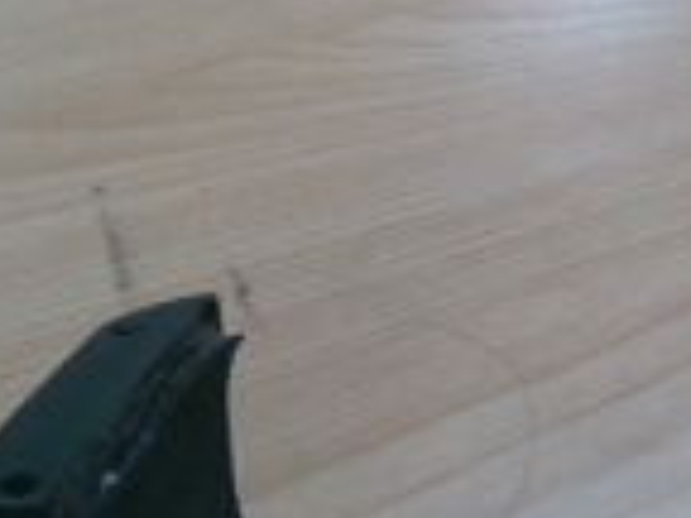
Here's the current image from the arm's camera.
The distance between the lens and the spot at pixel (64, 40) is 256 mm.
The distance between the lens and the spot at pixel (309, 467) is 180 mm.
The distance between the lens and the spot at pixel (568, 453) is 178 mm.
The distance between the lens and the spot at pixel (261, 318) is 201 mm.
